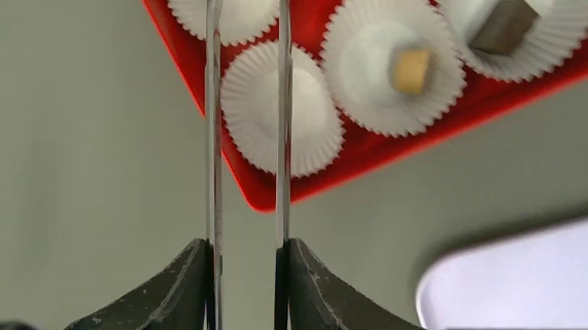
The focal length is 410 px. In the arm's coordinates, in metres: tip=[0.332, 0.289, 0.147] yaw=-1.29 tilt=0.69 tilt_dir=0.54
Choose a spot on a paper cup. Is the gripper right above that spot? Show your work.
Paper cup: pixel (250, 88)
Going straight down, the gripper lands at: (278, 201)
Offset right in the picture ≈ -0.022 m
Offset up in the picture ≈ 0.061 m
Picture right, in the arm's axes = (cos(yaw), sin(yaw)) = (cos(-1.29), sin(-1.29)) = (0.277, -0.961)
Picture up, in the arm's axes = (-sin(yaw), cos(yaw)) = (0.961, 0.277)
Move = offset right × picture right + offset up × picture up = -0.022 × (0.277, -0.961) + 0.061 × (0.961, 0.277) = (0.053, 0.038) m
New position = tip + move = (0.332, 0.289) + (0.053, 0.038) = (0.385, 0.327) m
Distance to move = √(0.053² + 0.038²) = 0.065 m
Lined up (within 0.02 m)? 0.065 ≥ 0.02, so no
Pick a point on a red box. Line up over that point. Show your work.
Red box: pixel (488, 99)
Going straight down, the gripper lands at: (278, 201)
Offset right in the picture ≈ 0.108 m
Offset up in the picture ≈ 0.057 m
Picture right, in the arm's axes = (cos(yaw), sin(yaw)) = (cos(-1.29), sin(-1.29)) = (0.277, -0.961)
Picture up, in the arm's axes = (-sin(yaw), cos(yaw)) = (0.961, 0.277)
Move = offset right × picture right + offset up × picture up = 0.108 × (0.277, -0.961) + 0.057 × (0.961, 0.277) = (0.085, -0.088) m
New position = tip + move = (0.332, 0.289) + (0.085, -0.088) = (0.417, 0.201) m
Distance to move = √(0.085² + (-0.088)²) = 0.122 m
Already lined up (within 0.02 m)? 0.122 ≥ 0.02, so no
